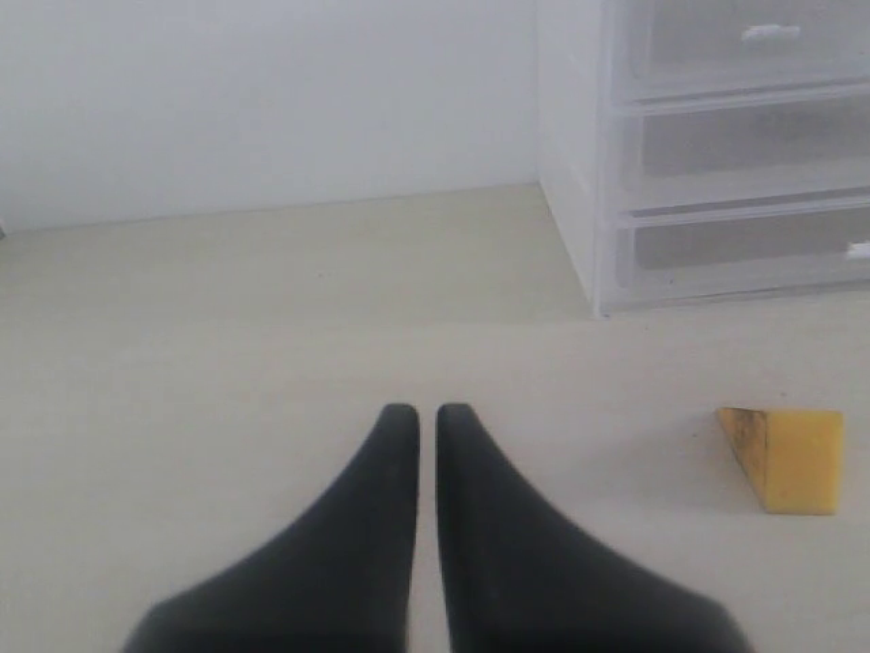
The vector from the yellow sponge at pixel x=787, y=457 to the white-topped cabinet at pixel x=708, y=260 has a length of 18cm.
